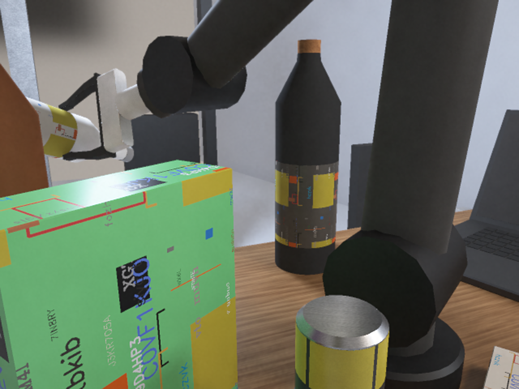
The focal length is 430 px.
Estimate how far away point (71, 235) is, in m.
0.209
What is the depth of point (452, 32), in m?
0.288
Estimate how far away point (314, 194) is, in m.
0.563
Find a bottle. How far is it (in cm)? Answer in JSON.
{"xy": [306, 164], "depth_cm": 55.2}
